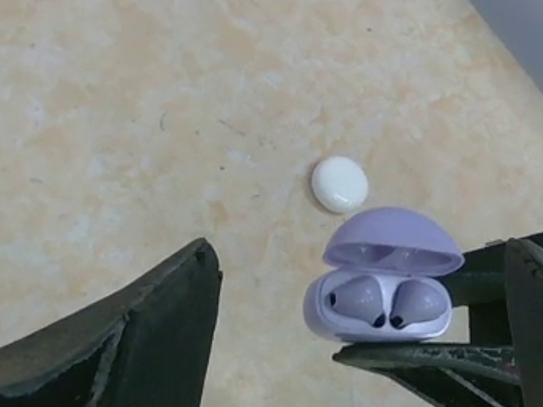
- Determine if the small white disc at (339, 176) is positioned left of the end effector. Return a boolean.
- true
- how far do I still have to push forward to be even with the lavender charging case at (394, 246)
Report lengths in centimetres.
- It's 2.6 cm.
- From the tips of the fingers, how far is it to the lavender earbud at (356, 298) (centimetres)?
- Distance is 4.8 cm.
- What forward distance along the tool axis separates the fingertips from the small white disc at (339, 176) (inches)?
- Approx. 9.9 in.
